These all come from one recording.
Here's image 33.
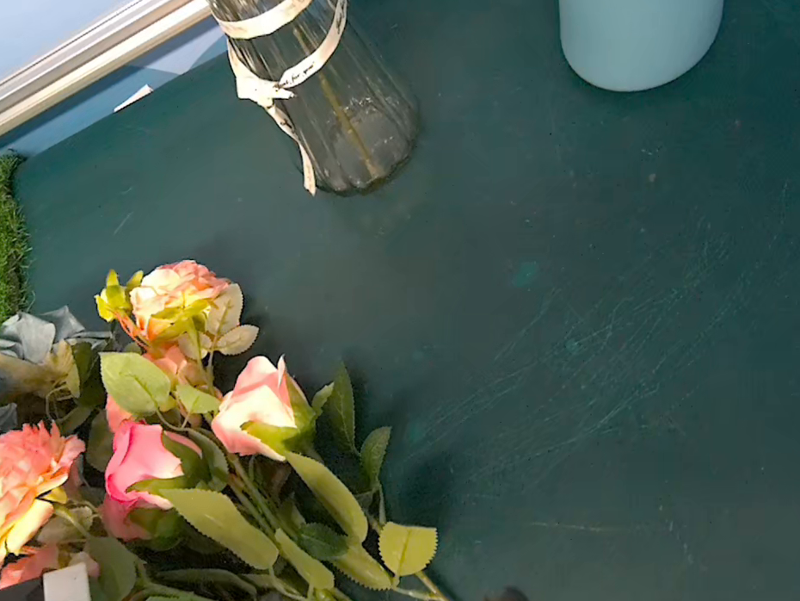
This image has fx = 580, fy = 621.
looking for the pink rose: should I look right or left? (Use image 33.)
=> left
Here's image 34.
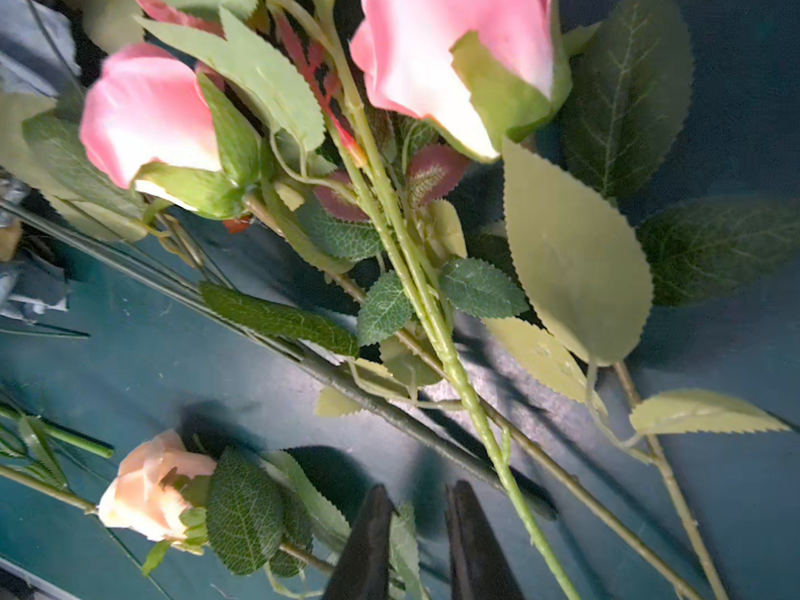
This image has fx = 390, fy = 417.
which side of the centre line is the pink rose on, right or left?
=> left
